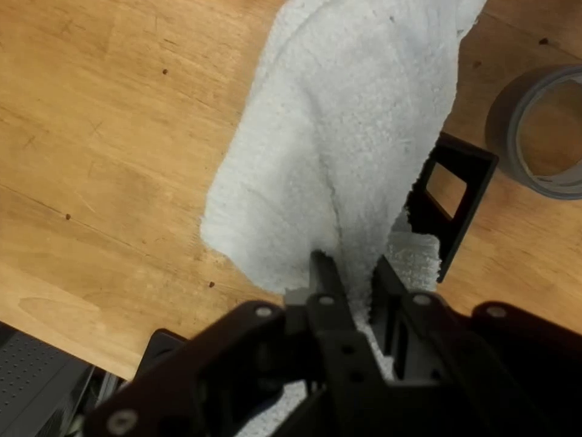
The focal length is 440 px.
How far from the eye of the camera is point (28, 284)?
45.8cm

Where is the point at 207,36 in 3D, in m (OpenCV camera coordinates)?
(-0.069, -0.150, 0.364)

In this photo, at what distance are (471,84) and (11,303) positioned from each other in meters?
0.50

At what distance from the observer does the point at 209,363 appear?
0.10 m

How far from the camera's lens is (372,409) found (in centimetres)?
7.8

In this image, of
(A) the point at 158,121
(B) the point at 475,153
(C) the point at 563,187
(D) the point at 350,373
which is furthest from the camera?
(A) the point at 158,121

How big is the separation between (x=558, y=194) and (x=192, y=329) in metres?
0.34

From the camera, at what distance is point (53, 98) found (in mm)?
393

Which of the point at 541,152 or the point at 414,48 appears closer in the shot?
the point at 414,48

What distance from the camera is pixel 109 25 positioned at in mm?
369

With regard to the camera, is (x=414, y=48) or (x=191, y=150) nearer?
(x=414, y=48)

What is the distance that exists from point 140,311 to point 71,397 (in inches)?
42.38

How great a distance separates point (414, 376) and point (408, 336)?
0.40 inches

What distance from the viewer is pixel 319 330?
0.353 feet

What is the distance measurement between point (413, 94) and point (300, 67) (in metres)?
0.04

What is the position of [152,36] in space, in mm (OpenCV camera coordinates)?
(-116, -152, 369)

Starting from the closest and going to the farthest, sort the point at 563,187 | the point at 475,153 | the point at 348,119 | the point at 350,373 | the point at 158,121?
the point at 350,373, the point at 348,119, the point at 475,153, the point at 563,187, the point at 158,121

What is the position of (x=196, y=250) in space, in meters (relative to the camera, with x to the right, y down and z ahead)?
(-0.091, 0.031, 0.426)

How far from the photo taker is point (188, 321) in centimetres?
45.1

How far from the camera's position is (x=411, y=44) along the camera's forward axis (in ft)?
0.50

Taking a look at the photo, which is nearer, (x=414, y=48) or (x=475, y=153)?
(x=414, y=48)

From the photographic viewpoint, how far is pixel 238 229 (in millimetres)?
167

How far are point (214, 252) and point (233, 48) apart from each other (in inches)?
7.22
